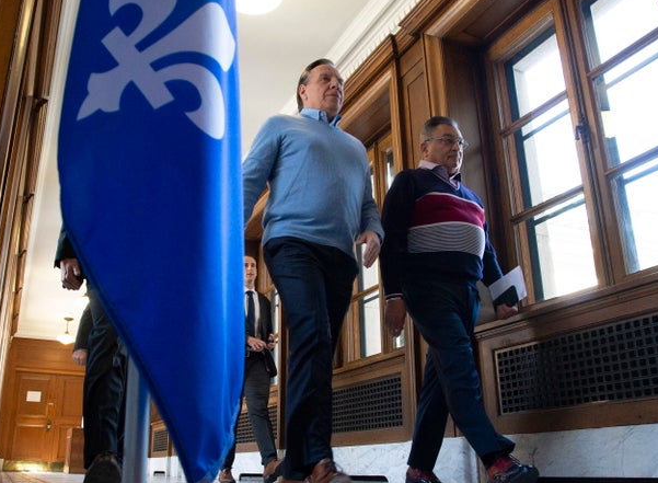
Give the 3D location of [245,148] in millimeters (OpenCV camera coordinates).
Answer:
(-846, -945, 6421)

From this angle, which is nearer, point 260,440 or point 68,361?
point 260,440

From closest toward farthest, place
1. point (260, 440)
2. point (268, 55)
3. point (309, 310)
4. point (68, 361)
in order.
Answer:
point (309, 310) < point (260, 440) < point (268, 55) < point (68, 361)

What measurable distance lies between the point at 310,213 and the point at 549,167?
1579 millimetres

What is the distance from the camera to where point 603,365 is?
7.32ft

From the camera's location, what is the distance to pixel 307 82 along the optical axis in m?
2.14

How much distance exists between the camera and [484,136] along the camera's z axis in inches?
131

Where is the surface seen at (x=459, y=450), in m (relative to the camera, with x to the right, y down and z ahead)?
(0.56, 0.90, 2.72)

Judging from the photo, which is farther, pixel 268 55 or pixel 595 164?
pixel 268 55

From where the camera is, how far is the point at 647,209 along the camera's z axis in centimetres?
239

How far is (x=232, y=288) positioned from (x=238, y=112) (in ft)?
0.85

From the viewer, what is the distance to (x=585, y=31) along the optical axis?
9.31 ft

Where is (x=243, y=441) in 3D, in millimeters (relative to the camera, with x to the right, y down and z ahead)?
(-719, 1687, 5299)

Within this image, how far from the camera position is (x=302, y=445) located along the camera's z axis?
1641 millimetres

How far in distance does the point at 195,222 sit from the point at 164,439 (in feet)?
23.8

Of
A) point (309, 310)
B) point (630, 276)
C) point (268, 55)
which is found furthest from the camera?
point (268, 55)

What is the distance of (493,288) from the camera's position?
2.48m

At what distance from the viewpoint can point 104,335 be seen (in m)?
1.95

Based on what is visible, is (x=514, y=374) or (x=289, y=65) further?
(x=289, y=65)

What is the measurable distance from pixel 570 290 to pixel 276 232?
1.50m

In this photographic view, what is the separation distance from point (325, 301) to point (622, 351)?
111cm

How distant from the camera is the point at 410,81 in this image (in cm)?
380

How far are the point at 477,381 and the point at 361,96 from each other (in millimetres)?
2795
